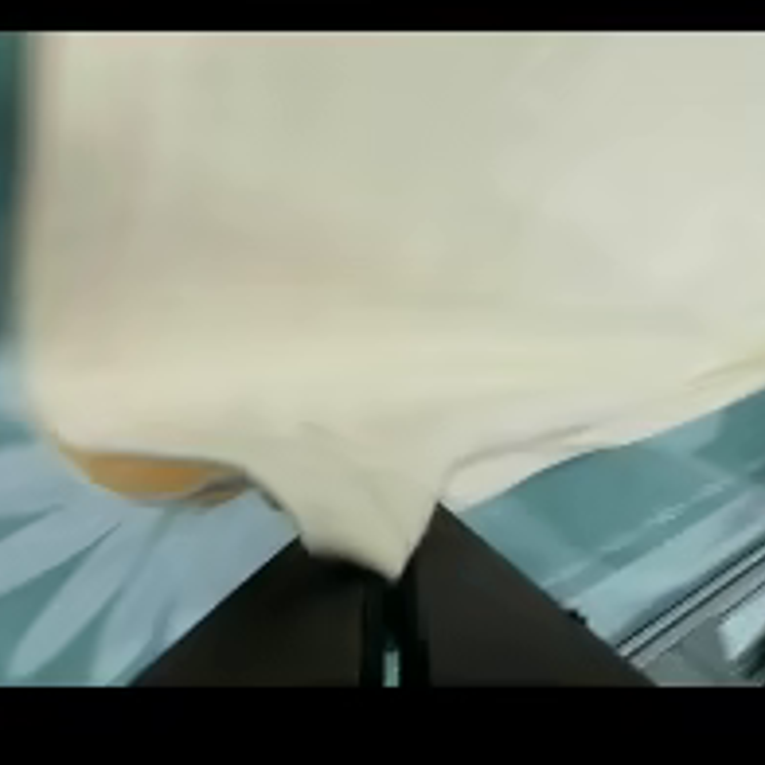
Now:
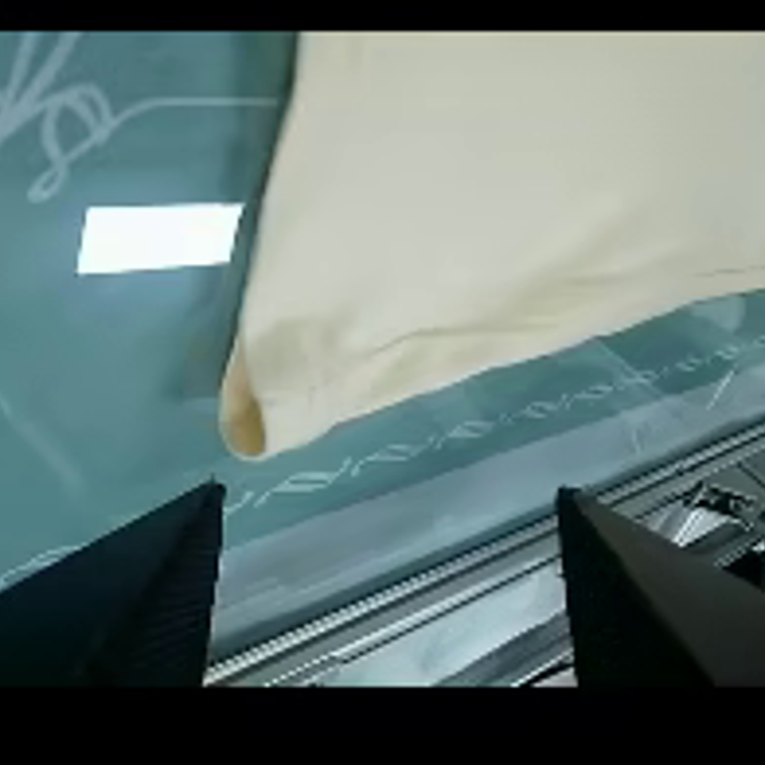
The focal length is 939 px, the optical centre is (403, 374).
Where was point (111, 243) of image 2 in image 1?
out of view
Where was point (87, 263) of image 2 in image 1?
out of view
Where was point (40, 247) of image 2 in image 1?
out of view
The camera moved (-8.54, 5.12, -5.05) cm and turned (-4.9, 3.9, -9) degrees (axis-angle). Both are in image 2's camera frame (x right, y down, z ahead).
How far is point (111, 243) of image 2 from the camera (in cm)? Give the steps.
Same point in image 1: out of view, so can't triangulate
Depth by eye ~ 18.3 cm
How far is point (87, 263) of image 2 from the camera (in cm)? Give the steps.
Same point in image 1: out of view, so can't triangulate
Depth by eye ~ 18.3 cm
